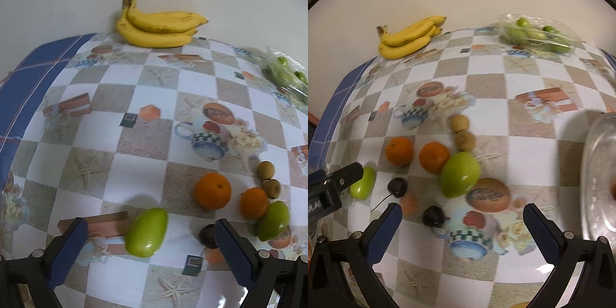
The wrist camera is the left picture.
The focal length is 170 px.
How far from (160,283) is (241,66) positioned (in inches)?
17.01

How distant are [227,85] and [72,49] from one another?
0.39 metres

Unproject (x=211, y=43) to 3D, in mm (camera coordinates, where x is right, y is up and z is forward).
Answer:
(148, 290, 342)

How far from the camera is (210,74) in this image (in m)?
0.28

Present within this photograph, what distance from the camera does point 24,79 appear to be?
301mm

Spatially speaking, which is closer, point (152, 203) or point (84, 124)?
point (152, 203)

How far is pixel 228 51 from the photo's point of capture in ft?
1.09

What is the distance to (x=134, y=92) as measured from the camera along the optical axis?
0.821ft

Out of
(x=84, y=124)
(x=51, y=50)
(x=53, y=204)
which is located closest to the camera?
(x=53, y=204)

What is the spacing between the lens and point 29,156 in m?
0.21

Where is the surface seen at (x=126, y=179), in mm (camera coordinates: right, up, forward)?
(-32, -31, 193)

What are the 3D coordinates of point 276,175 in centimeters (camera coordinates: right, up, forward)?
(18.5, -2.6, 19.7)

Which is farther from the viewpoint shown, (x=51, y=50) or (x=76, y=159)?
(x=51, y=50)

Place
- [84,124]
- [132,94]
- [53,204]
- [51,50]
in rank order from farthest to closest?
[51,50]
[132,94]
[84,124]
[53,204]

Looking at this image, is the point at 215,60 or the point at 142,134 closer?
the point at 142,134

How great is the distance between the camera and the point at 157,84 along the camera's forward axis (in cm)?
25.9

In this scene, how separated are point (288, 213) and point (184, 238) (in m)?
0.14

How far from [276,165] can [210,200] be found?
0.466 feet

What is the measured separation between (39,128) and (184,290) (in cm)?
31.8

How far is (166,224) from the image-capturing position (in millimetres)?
152

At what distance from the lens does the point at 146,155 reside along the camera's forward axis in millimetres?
207

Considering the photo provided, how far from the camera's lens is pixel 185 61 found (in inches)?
11.52

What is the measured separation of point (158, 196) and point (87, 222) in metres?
0.09
